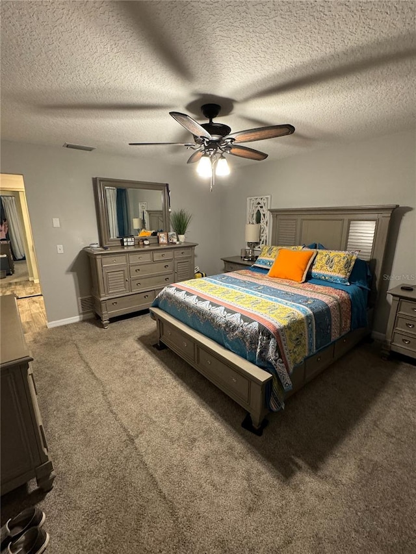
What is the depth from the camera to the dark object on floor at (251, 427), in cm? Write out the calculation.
Opposite edges: (244, 418), (264, 429)
Real span across the view ~ 17.4 cm
Span in pixels = sqrt((264 - 244)**2 + (429 - 418)**2) = 23 px
Focal length ~ 240 px
Depth = focal length * real span / span in pixels = 240 * 17.4 / 23 = 181.6 cm
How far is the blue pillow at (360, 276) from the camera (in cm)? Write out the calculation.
Opposite edges: (366, 261), (358, 286)
Real span across the view ~ 31.6 cm
Span in pixels = sqrt((366 - 358)**2 + (286 - 261)**2) = 26 px
Depth = focal length * real span / span in pixels = 240 * 31.6 / 26 = 291.7 cm
